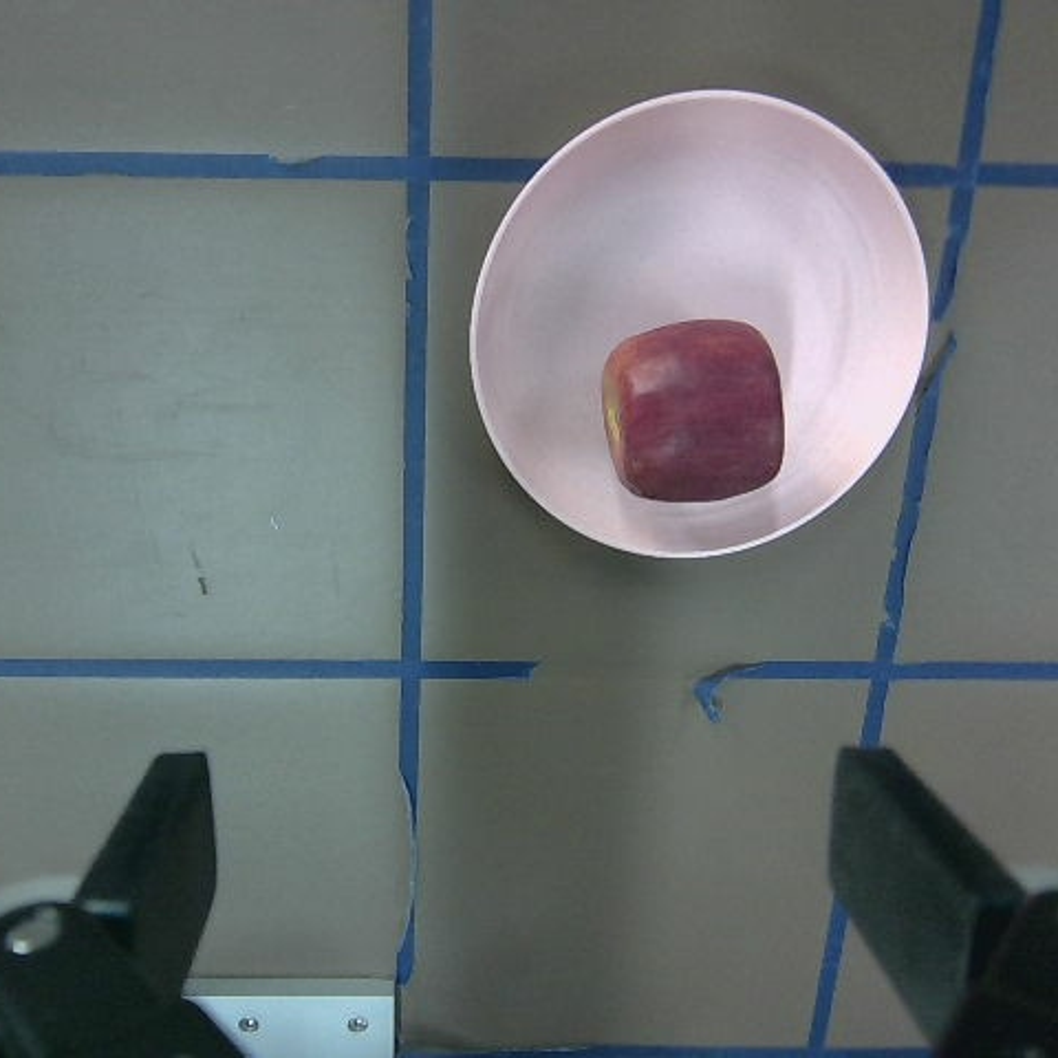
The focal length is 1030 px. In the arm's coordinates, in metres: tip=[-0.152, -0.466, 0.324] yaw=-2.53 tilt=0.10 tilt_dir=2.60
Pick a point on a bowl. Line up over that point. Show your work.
Bowl: pixel (699, 203)
Spot straight below the gripper: (457, 401)
Error right in the image ≈ 0.104 m
Error up in the image ≈ 0.084 m
Image right, in the arm's axes = (cos(yaw), sin(yaw)) = (cos(-2.53), sin(-2.53)) = (-0.819, -0.574)
Image up, in the arm's axes = (-sin(yaw), cos(yaw)) = (0.574, -0.819)
Move = error right · image right + error up · image up = 0.104 · (-0.819, -0.574) + 0.084 · (0.574, -0.819) = (-0.037, -0.128) m
New position = tip + move = (-0.152, -0.466) + (-0.037, -0.128) = (-0.189, -0.594) m
Distance to move = √((-0.037)² + (-0.128)²) = 0.133 m
Lined up before the move (within 0.02 m)? 0.133 ≥ 0.02, so no
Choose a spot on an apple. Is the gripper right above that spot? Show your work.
Apple: pixel (695, 417)
Spot straight below the gripper: (457, 401)
Error right in the image ≈ 0.089 m
Error up in the image ≈ 0.006 m
Image right, in the arm's axes = (cos(yaw), sin(yaw)) = (cos(-2.53), sin(-2.53)) = (-0.819, -0.574)
Image up, in the arm's axes = (-sin(yaw), cos(yaw)) = (0.574, -0.819)
Move = error right · image right + error up · image up = 0.089 · (-0.819, -0.574) + 0.006 · (0.574, -0.819) = (-0.069, -0.056) m
New position = tip + move = (-0.152, -0.466) + (-0.069, -0.056) = (-0.221, -0.522) m
Distance to move = √((-0.069)² + (-0.056)²) = 0.089 m
Lined up (within 0.02 m)? 0.089 ≥ 0.02, so no
